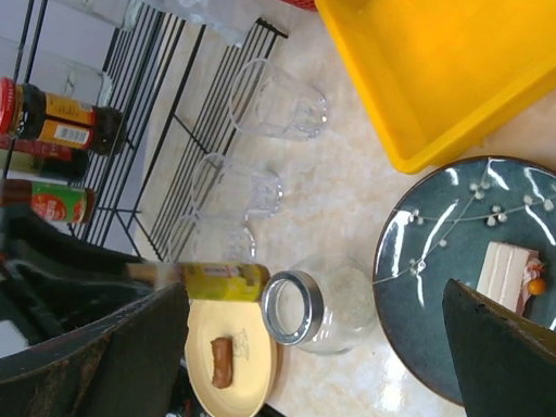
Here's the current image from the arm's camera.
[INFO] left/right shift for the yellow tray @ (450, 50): 124 millimetres right.
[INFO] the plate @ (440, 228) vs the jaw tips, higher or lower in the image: Higher.
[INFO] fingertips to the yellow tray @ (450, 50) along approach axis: 320 millimetres.
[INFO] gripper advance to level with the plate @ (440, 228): 178 millimetres.
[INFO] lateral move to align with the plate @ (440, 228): 109 millimetres right.
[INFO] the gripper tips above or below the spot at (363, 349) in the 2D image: Above.
